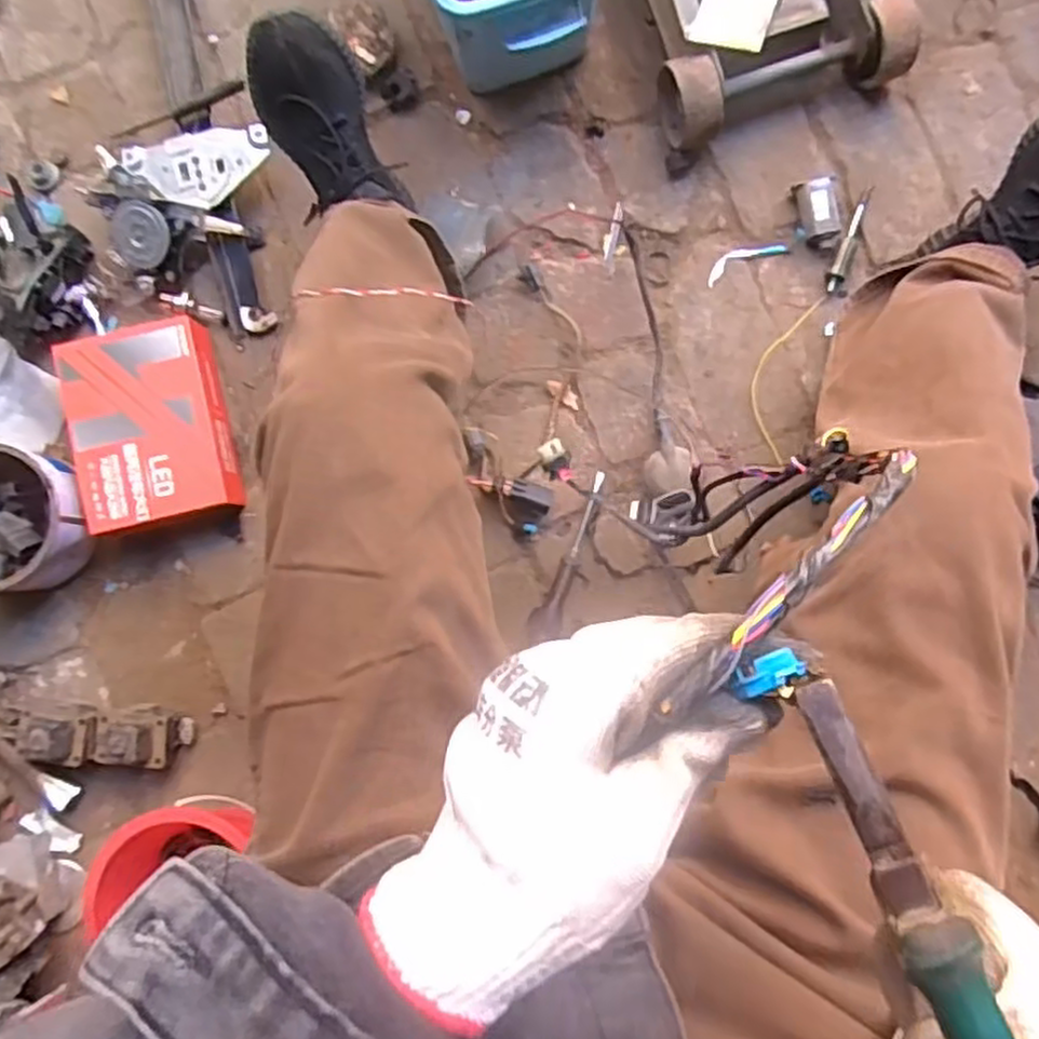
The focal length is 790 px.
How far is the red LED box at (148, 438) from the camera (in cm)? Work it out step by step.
Endpoints: (128, 326), (168, 521)
Actual size ~ 21.4 cm
Size in the image = sqrt((168 - 128)**2 + (521 - 326)**2) = 199 px
Depth = focal length * actual size / size in the image = 790 * 21.4 / 199 = 85.0 cm
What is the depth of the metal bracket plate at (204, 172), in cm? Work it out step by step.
Endpoints: (121, 167), (268, 135)
Actual size ~ 16.4 cm
Size in the image = sqrt((268 - 121)**2 + (167 - 135)**2) = 150 px
Depth = focal length * actual size / size in the image = 790 * 16.4 / 150 = 86.4 cm
